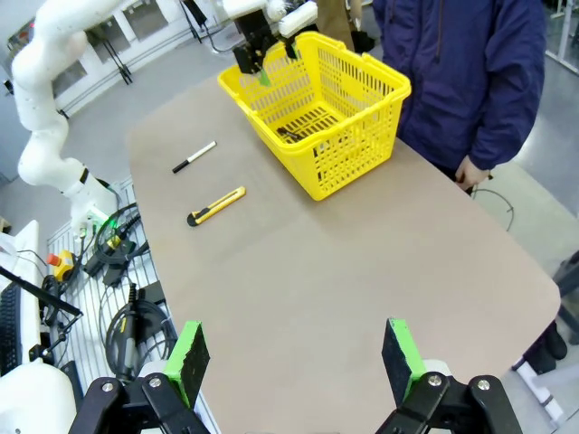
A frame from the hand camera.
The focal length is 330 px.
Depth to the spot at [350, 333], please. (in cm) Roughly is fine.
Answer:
49 centimeters
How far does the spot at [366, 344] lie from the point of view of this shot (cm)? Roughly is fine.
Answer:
48 centimeters
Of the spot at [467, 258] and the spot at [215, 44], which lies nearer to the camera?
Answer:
the spot at [467, 258]
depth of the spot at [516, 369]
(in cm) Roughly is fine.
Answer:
103 centimeters
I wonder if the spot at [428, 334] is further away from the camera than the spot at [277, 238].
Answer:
no
